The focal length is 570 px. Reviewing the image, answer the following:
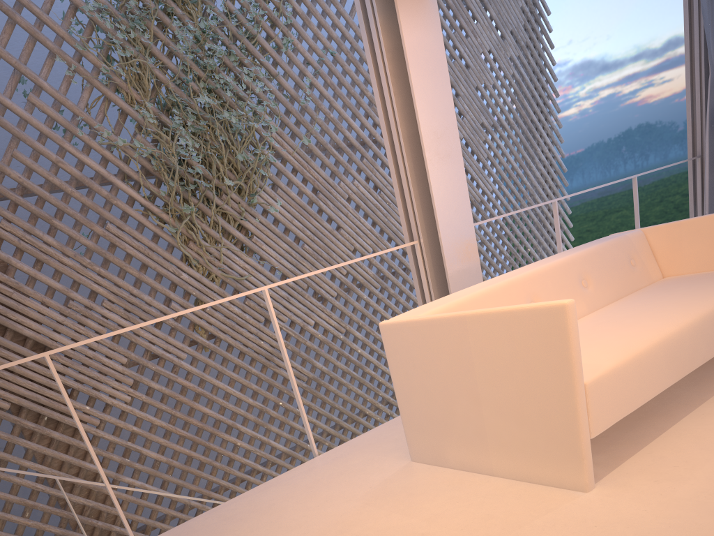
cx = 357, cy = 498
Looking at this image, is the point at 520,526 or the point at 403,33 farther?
the point at 403,33

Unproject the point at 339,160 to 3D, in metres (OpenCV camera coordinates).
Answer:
(-0.10, -1.97, 3.34)

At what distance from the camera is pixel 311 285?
331cm

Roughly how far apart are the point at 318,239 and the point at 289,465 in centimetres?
131

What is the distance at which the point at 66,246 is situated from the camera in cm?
249

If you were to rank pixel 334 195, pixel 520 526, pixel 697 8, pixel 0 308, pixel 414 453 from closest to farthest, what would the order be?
pixel 520 526 < pixel 414 453 < pixel 0 308 < pixel 697 8 < pixel 334 195

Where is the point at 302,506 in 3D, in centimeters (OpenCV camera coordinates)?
(-13, 2, 137)

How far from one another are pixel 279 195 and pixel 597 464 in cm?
266

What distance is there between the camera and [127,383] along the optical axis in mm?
2682

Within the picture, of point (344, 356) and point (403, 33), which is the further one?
point (344, 356)

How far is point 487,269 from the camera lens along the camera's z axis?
173 inches

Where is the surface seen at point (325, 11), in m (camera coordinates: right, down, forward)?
(-0.18, -2.69, 3.17)

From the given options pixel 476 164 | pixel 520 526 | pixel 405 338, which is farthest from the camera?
pixel 476 164

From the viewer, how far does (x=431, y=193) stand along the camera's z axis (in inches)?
65.7

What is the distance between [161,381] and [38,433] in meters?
1.82

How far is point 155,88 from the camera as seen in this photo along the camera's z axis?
262 centimetres

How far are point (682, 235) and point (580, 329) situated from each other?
607mm

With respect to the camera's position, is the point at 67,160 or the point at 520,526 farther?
the point at 67,160

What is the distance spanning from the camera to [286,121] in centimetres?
308

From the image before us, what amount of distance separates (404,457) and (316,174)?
8.13 ft

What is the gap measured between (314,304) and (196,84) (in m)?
1.16

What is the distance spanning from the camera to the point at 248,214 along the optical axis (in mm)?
2991

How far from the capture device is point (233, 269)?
298 cm
